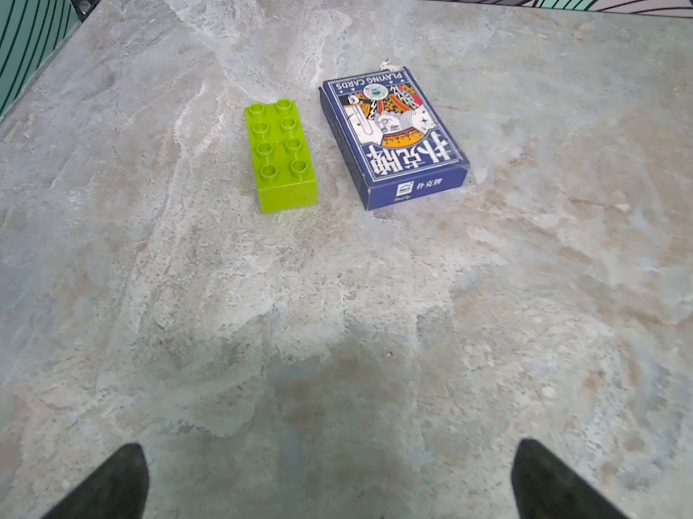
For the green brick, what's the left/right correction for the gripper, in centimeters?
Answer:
Left: 2.3 cm.
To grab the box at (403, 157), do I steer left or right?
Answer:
Right.
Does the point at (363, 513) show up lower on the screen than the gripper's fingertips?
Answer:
Yes.
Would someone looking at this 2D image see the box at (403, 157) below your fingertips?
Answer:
No.
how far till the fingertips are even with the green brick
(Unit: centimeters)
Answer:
13.0 cm.
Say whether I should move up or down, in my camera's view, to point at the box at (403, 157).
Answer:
Up.
